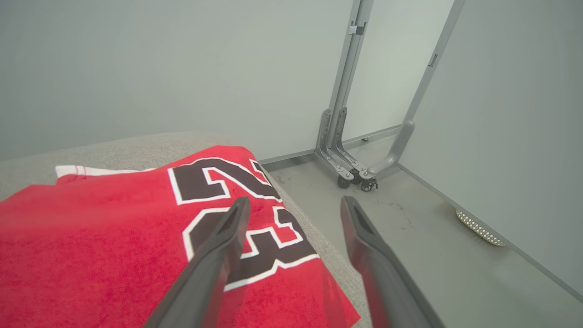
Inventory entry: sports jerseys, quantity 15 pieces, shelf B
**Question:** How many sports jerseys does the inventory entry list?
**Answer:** 15 pieces

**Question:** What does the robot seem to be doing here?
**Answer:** It seems to be handling a piece of fabric, perhaps to fold or pick it up.

**Question:** From the floor at (410, 237), how far is the point at (527, 292)?
**Answer:** 13.7 inches

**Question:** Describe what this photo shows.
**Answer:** A red piece of fabric with dark, white-edged numbers lies on a speckled grey surface, with two dark gripper fingers reaching in from the bottom edge. Behind it are pale panels with metal frames, one of them on a base with casters, standing on a grey floor.

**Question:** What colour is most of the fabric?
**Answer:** Most of it is red.

